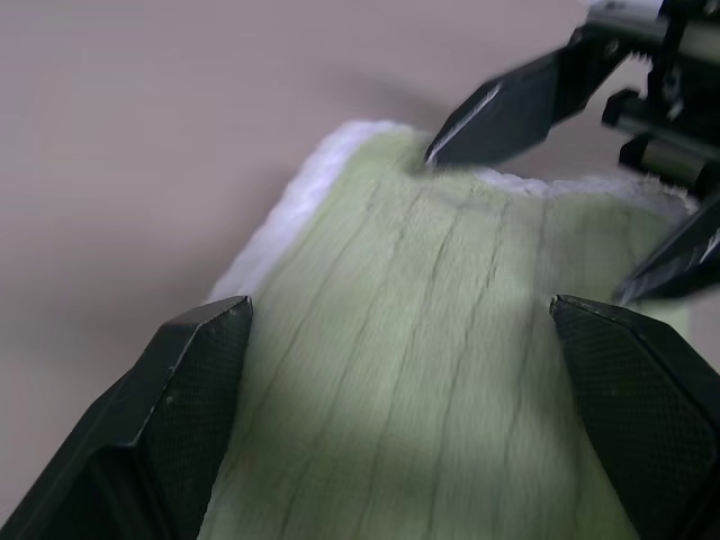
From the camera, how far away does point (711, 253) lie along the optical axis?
89mm

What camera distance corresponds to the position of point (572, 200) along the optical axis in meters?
0.140

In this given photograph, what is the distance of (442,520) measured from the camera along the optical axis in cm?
7.5

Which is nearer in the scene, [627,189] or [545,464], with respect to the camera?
[545,464]

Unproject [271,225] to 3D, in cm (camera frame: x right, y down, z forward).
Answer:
(-2.4, -1.3, 12.2)

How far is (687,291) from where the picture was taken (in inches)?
3.73

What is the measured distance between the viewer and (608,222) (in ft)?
0.431

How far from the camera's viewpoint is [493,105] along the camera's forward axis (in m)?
0.124

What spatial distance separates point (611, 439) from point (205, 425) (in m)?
0.067

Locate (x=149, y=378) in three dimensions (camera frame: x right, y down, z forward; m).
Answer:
(-0.030, 0.015, 0.063)

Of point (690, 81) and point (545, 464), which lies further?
point (690, 81)

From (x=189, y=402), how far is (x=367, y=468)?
0.033m

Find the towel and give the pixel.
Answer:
(450, 372)

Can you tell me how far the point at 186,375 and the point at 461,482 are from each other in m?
0.051

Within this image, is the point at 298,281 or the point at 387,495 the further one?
the point at 298,281

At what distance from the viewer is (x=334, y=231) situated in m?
0.118

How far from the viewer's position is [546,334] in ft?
0.334
